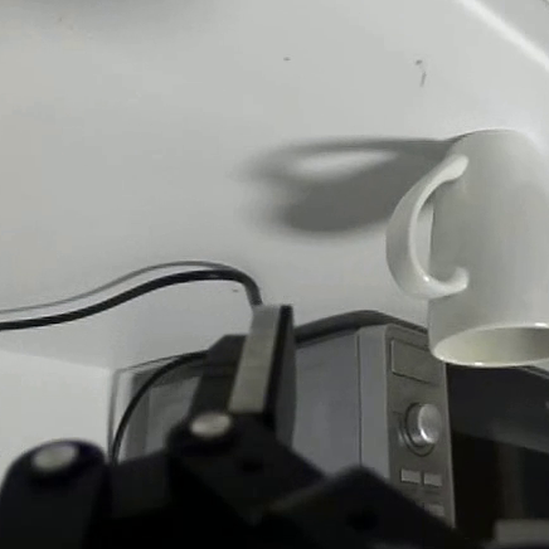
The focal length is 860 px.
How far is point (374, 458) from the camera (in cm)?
61.3
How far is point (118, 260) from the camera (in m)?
0.561
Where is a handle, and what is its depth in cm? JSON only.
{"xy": [417, 283], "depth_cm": 36.4}
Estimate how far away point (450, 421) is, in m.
0.687
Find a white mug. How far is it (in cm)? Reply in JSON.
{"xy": [506, 321], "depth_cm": 36.6}
